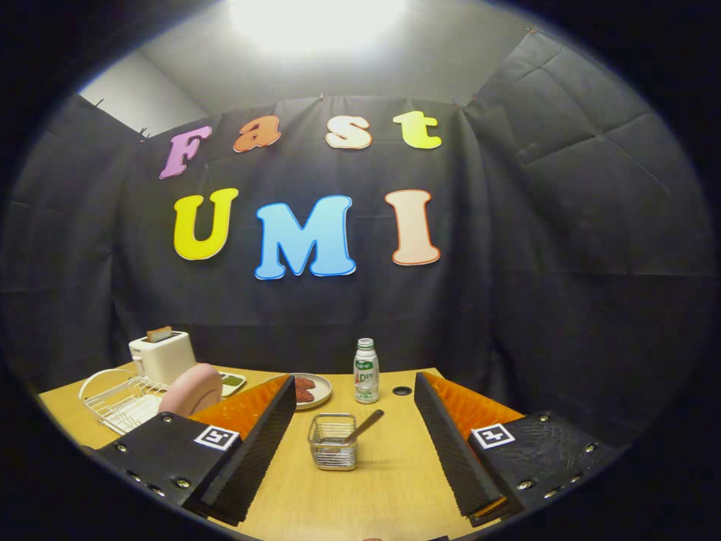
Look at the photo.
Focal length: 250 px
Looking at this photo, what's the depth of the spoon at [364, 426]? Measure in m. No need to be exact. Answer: about 0.26 meters
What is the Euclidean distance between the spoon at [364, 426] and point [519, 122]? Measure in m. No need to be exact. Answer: about 1.02 meters
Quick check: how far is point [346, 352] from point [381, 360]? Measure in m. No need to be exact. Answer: about 0.12 meters
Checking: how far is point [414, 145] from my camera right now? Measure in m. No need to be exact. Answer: about 0.82 meters
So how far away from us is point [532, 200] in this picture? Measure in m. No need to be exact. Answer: about 0.59 meters
